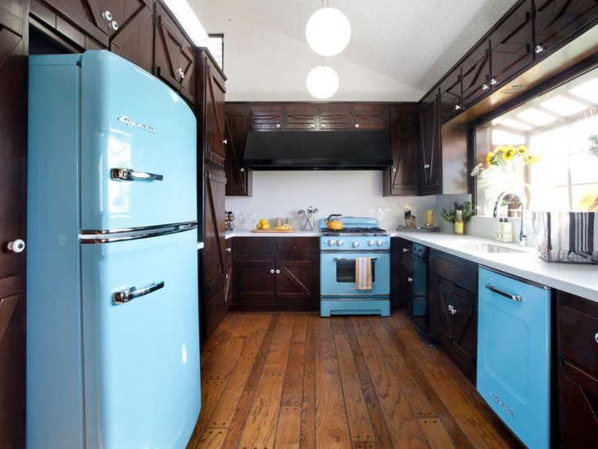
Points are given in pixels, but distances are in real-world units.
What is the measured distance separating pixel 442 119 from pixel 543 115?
828mm

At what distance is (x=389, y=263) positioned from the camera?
3.20 m

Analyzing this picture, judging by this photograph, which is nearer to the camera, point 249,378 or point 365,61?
point 249,378

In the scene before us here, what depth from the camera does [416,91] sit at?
3.75m

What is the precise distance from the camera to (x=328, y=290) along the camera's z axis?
316cm

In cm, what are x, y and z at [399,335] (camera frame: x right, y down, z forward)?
(95, 104, 264)

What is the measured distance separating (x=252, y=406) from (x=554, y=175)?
8.70 ft

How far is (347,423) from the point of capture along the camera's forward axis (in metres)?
1.55

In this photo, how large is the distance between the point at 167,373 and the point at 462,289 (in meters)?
1.74

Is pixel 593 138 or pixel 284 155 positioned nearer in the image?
pixel 593 138

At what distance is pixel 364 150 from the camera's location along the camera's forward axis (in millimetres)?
3382

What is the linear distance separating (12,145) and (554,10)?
7.81 feet

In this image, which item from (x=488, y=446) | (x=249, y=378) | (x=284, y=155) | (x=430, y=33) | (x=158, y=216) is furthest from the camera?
(x=284, y=155)

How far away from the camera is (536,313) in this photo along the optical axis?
1162 millimetres

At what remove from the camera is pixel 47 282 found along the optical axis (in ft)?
3.01

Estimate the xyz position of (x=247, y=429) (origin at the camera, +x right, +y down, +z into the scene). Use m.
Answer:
(-0.27, 1.09, 1.52)

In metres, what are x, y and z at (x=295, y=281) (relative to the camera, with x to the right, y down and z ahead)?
(-0.04, 0.66, 3.31)

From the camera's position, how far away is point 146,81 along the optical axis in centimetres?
105

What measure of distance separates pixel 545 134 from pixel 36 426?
130 inches

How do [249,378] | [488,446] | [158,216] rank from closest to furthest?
[158,216] → [488,446] → [249,378]

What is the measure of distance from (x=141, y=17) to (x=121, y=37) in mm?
268

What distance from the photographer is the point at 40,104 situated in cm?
93

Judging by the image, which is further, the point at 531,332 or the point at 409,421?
the point at 409,421
